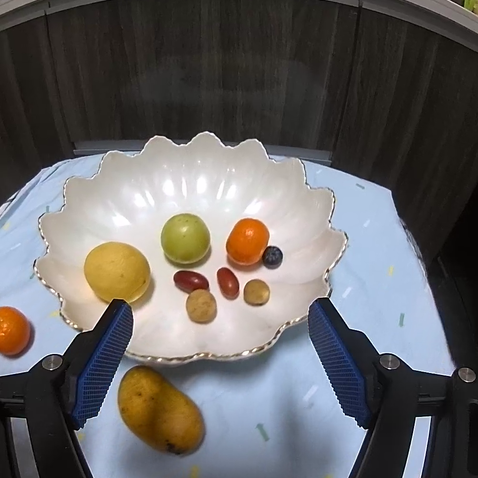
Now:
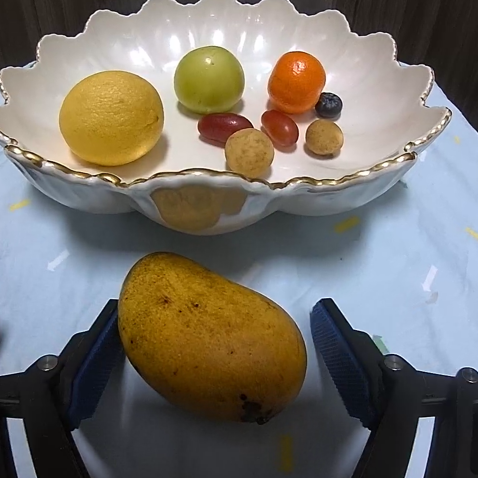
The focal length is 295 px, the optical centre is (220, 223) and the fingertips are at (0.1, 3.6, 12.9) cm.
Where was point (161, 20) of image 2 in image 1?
[159, 163]
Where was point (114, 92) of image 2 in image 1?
[117, 269]
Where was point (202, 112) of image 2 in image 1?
[178, 263]
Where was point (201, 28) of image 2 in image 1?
[190, 174]
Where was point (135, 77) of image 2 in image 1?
[131, 253]
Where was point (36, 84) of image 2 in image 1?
[65, 225]
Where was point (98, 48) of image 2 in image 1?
[110, 190]
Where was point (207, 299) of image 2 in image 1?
[158, 396]
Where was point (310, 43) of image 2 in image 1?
[269, 198]
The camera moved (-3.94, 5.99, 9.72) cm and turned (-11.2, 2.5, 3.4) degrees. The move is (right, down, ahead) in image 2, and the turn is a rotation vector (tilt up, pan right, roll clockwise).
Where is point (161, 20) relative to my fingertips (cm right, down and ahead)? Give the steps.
Same point in image 1: (159, 163)
Lens distortion: too large to triangulate
Estimated depth ≈ 23.2 cm
Right of the camera ≈ -5.7 cm
Down from the camera ≈ -19.6 cm
Offset = (right, down, depth) − fingertips = (-5.7, -19.6, 23.2) − (0.1, 3.6, 12.9) = (-5.8, -23.2, 10.3) cm
Would closing now pinch that exact spot? no
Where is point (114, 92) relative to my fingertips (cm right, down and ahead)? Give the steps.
Same point in image 1: (117, 269)
Lens distortion: too large to triangulate
Estimated depth ≈ 12.4 cm
Right of the camera ≈ -5.0 cm
Down from the camera ≈ -6.2 cm
Offset = (right, down, depth) − fingertips = (-5.0, -6.2, 12.4) − (0.1, 3.6, 12.9) = (-5.1, -9.8, -0.5) cm
Would closing now pinch that exact spot? no
